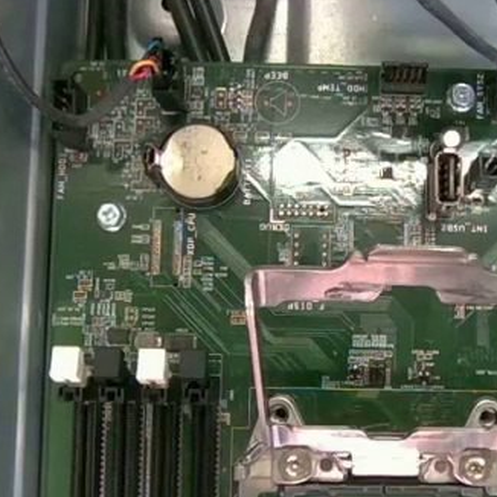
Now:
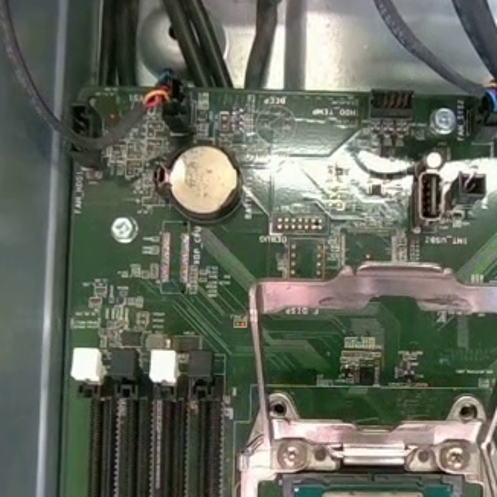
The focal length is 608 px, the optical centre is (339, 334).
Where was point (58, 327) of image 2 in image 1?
[39, 323]
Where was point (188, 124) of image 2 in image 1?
[181, 101]
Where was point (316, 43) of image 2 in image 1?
[321, 15]
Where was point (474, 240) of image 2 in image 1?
[495, 227]
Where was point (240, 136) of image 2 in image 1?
[238, 114]
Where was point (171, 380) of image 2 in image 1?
[161, 382]
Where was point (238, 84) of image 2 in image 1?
[237, 59]
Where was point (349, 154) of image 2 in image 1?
[358, 134]
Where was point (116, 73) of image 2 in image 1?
[105, 49]
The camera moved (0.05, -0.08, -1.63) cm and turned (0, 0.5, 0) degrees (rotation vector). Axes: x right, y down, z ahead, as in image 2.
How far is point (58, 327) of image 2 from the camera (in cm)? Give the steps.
Same point in image 1: (39, 323)
Lens distortion: small
With the camera's turn undone = (39, 323) rotated by (0, -0.5, 0) degrees = (32, 323)
Shift in x = 32 - 58 = -26 px
Pixels from centre = 32 - 339 = -307 px
Depth = (focal length · move right - pixels from centre · move ahead) / shift = (608 · 0.05 - (-307) · (-1.63)) / (-26) = (30.4 - 500.41) / (-26) = -470.01 / (-26) = 18.1 cm
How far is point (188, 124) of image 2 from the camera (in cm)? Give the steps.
Same point in image 1: (181, 101)
Lens distortion: small
With the camera's turn undone = (181, 101) rotated by (0, -0.5, 0) degrees = (175, 100)
Shift in y = 100 - 124 = -24 px
Pixels from centre = 100 - 334 = -234 px
Depth = (focal length · move down - pixels from centre · move ahead) / shift = (608 · (-0.08) - (-234) · (-1.63)) / (-24) = (-48.64 - 381.42) / (-24) = -430.06 / (-24) = 17.9 cm
